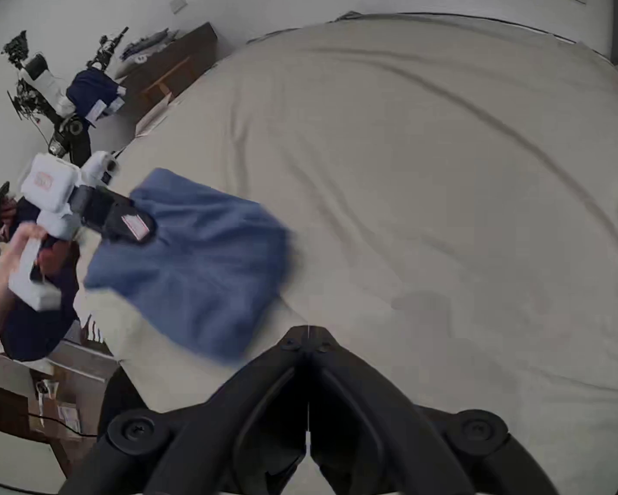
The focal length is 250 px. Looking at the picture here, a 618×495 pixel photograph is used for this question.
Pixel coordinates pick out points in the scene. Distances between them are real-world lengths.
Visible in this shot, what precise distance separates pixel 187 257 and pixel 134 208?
0.093 meters

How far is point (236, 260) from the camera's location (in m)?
0.247

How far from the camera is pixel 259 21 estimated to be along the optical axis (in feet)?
3.288

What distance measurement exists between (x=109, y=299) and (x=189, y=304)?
0.869ft

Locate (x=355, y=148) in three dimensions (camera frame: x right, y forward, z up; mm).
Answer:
(69, 335, 143)

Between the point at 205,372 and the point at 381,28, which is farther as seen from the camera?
the point at 381,28

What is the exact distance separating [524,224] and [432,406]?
20.7 cm

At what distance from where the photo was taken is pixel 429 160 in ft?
0.927

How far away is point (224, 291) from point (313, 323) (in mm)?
93

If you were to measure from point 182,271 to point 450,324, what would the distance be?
265mm

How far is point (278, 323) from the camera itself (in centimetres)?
24.1

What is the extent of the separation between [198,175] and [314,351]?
445mm

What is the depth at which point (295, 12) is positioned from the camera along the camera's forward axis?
0.904 meters

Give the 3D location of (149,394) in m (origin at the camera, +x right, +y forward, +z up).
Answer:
(-0.196, 0.230, -0.187)

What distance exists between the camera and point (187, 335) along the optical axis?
21.7 cm

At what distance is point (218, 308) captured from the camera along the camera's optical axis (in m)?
0.228

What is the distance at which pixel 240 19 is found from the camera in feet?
3.314

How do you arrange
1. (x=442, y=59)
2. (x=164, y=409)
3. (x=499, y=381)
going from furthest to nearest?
(x=442, y=59) → (x=164, y=409) → (x=499, y=381)

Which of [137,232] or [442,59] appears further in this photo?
[442,59]

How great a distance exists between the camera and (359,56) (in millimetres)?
509

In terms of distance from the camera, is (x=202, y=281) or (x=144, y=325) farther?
(x=144, y=325)

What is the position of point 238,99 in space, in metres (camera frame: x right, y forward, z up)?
(-0.197, 0.583, 0.406)

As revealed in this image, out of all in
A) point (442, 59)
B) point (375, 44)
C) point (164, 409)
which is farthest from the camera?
point (375, 44)
